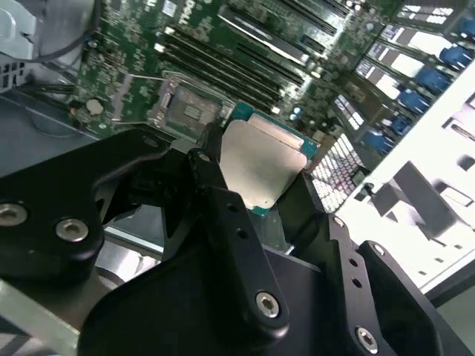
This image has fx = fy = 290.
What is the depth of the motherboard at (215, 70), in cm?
34.4
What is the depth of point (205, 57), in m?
0.336
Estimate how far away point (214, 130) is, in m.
0.137
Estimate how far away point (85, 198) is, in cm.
6.9
